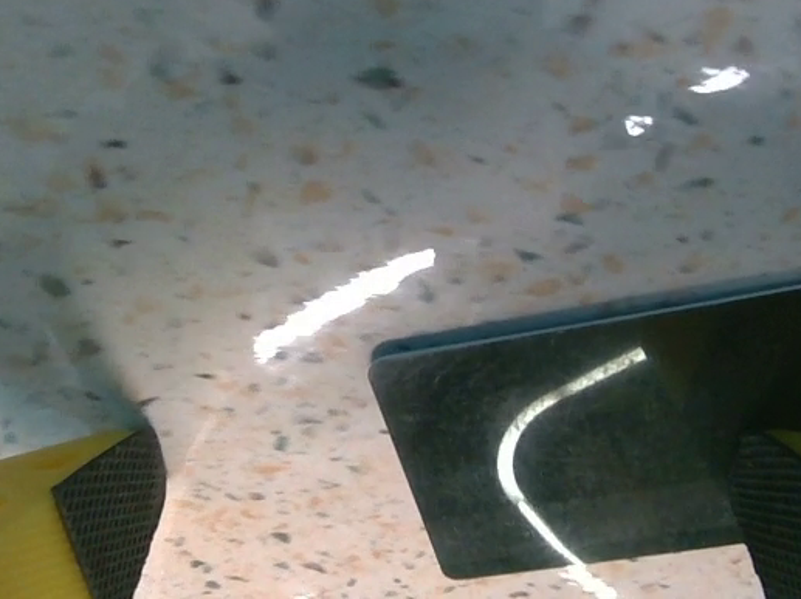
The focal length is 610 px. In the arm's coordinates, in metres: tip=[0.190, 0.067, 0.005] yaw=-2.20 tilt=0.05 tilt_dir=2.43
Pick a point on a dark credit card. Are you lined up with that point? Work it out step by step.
Dark credit card: at (605, 452)
Going straight down, the gripper lands at: (445, 458)
Offset right in the picture ≈ 0.024 m
Offset up in the picture ≈ 0.000 m
Picture right, in the arm's axes = (cos(yaw), sin(yaw)) = (cos(-2.20), sin(-2.20)) = (-0.589, -0.808)
Picture up, in the arm's axes = (-sin(yaw), cos(yaw)) = (0.808, -0.589)
Move = offset right * picture right + offset up * picture up = 0.024 * (-0.589, -0.808) + 0.000 * (0.808, -0.589) = (-0.014, -0.019) m
Goal = tip + move = (0.190, 0.067) + (-0.014, -0.019) = (0.176, 0.048) m
Length of the move = sqrt((-0.014)^2 + (-0.019)^2) = 0.024 m
Lined up (within 0.02 m)? 0.024 >= 0.02, so no
